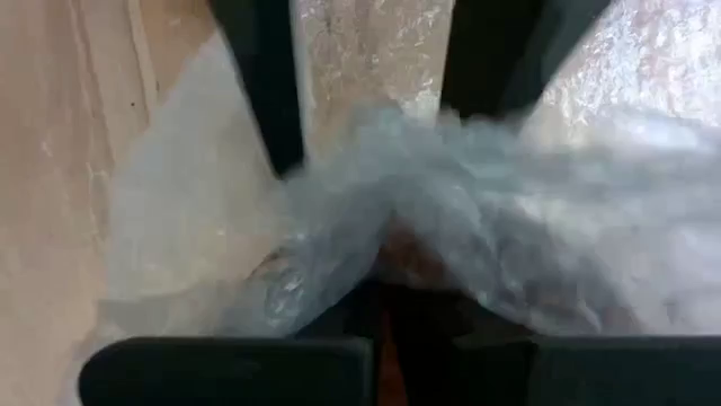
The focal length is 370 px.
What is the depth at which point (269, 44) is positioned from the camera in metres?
0.055

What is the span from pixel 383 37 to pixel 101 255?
15.8 cm

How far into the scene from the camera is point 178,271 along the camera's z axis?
0.160 m

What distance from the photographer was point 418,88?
16.5 centimetres

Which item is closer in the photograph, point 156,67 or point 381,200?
point 381,200

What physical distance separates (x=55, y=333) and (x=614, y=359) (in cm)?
20.5

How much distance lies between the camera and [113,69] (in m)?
0.155

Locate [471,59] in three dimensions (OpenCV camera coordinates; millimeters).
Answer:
(25, -33, 82)

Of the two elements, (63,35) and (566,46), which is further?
(63,35)

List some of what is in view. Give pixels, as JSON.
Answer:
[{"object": "crumpled film", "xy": [473, 226]}]

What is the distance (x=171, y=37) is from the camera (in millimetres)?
158

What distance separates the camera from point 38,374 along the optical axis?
15.9 cm

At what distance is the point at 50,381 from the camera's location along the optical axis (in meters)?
0.160

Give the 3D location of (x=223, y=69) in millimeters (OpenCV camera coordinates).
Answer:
(-60, -59, 158)

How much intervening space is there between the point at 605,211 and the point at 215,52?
0.176m

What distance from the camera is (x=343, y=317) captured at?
6.3cm

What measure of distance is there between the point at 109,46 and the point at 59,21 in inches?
0.83

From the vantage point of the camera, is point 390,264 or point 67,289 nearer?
point 390,264
